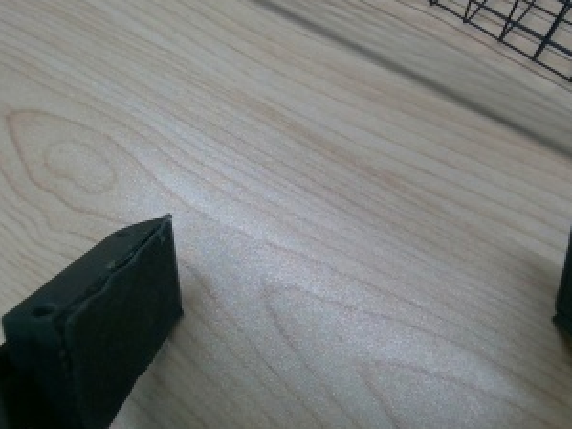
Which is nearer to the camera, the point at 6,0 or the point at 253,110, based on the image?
the point at 253,110

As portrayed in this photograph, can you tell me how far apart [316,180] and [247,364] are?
0.162ft

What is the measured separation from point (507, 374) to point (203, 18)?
14.2 cm

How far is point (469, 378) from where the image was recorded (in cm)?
8.6

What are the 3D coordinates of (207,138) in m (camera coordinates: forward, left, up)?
(0.123, 0.022, 0.022)

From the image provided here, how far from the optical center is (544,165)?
107 millimetres

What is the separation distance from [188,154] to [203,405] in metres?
0.066

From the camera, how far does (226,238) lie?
10.8cm

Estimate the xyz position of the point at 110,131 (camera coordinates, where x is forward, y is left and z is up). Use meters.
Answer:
(0.128, 0.051, 0.025)

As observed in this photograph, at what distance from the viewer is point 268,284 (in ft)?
0.333

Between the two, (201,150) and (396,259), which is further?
(201,150)

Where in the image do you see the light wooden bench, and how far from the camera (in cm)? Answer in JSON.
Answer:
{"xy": [310, 171], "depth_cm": 11.4}

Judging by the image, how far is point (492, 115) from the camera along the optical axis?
0.116m

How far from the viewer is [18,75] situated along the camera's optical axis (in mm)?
142

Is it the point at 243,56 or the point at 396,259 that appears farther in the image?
the point at 243,56

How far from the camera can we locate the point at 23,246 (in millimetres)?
113

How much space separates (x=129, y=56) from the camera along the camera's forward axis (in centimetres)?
14.1
